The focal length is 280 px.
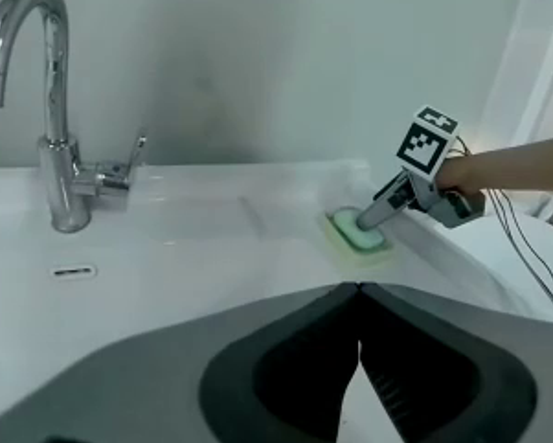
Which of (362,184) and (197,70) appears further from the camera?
(362,184)

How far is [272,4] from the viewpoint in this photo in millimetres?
413

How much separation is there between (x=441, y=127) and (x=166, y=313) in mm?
432

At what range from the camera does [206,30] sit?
0.413 meters

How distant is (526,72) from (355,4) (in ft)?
2.667

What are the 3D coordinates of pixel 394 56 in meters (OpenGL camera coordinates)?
(0.280, 0.409, -0.560)

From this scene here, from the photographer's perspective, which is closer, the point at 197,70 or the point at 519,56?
the point at 197,70

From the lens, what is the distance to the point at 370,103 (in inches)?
24.62

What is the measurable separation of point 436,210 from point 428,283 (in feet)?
0.346

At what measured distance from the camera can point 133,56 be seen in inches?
15.80

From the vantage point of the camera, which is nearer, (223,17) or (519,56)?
(223,17)

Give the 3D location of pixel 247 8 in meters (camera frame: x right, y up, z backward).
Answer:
(-0.073, 0.366, -0.406)

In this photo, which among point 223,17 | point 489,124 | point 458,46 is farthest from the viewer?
point 489,124

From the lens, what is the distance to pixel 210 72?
1.515 feet

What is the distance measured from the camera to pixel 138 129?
47.8 centimetres

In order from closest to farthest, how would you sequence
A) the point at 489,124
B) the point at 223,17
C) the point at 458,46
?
the point at 223,17
the point at 458,46
the point at 489,124

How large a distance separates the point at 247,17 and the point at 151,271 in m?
0.430

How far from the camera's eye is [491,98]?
0.809 meters

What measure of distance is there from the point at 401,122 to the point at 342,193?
14.48 inches

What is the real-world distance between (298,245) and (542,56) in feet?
3.692

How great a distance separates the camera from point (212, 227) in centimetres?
38.9

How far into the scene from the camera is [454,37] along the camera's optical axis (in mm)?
582

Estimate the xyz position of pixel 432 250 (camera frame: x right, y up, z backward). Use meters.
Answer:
(0.245, -0.058, -0.405)
